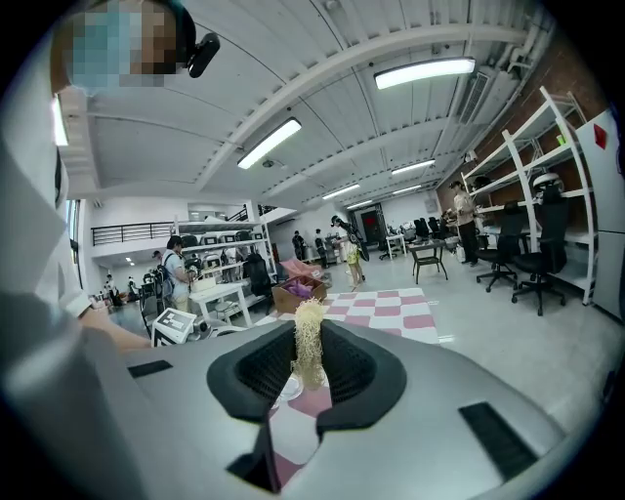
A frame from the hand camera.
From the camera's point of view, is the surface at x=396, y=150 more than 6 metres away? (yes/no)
no
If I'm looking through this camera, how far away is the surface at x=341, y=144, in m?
2.620 metres
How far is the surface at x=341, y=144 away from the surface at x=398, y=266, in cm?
334.7 centimetres
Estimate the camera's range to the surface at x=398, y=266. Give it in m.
3.667 metres
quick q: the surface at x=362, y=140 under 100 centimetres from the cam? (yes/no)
no
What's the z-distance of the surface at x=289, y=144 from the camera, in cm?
235.7 centimetres
